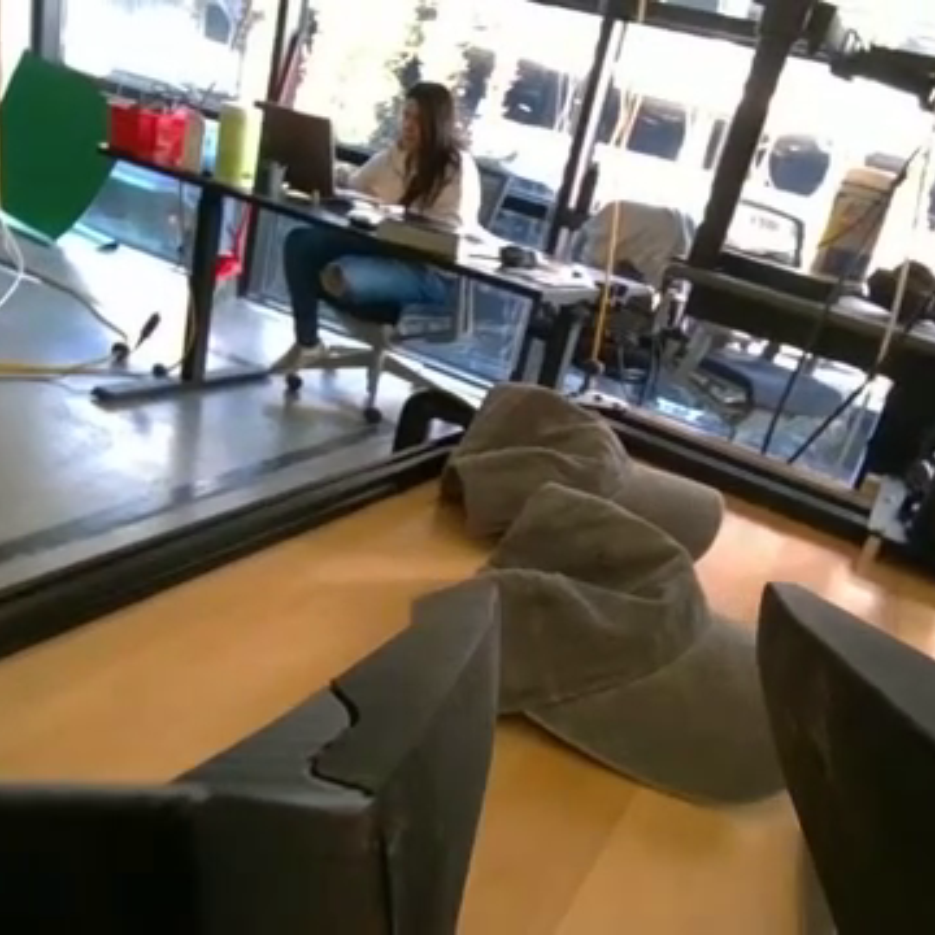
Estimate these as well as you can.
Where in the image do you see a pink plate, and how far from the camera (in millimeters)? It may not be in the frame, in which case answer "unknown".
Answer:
unknown
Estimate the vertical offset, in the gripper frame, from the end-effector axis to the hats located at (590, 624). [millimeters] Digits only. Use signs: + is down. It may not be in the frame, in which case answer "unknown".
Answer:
143
